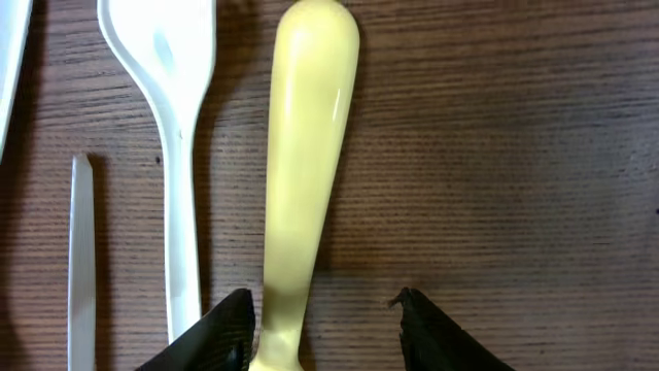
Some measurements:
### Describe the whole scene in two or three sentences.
A pale yellow item with a rounded, wide end lies on a dark brown wood-grain surface, with several white items to its left. Two dark gripper fingers come in from the bottom edge, and the right side of the surface is mostly empty.

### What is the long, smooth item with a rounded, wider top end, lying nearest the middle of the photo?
A pale yellow utensil handle, by its look

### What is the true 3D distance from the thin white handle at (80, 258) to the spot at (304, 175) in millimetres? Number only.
80

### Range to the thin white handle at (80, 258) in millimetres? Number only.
108

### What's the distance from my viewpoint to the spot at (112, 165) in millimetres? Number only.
102

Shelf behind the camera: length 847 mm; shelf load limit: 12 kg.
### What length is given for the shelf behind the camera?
847 mm

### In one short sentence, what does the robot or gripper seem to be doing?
It seems to be reaching toward some utensil-like items on a wooden surface, perhaps to pick one up.

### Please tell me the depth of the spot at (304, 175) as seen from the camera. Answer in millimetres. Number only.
94

